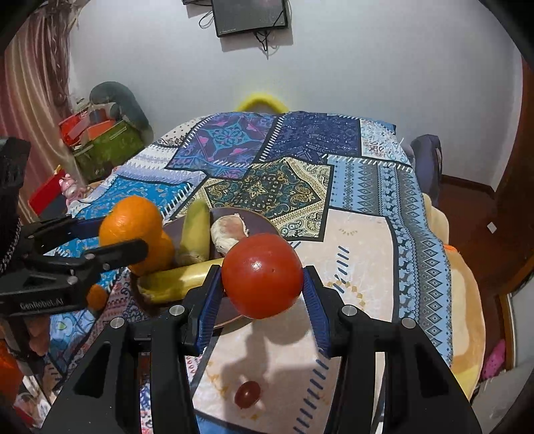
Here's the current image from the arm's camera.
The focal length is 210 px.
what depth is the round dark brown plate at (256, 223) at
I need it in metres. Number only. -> 0.274
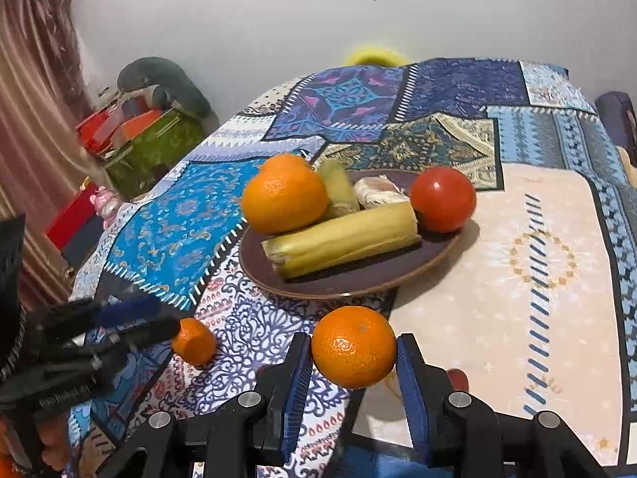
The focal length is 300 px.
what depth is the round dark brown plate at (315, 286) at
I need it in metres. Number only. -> 0.206
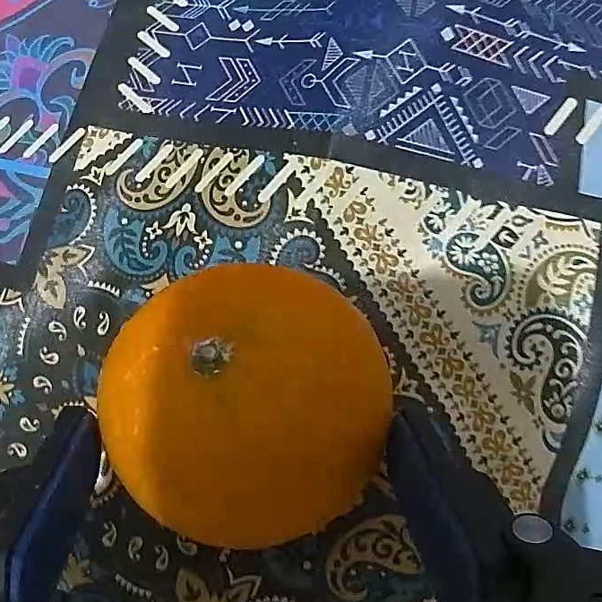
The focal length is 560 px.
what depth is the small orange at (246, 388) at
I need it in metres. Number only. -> 0.100
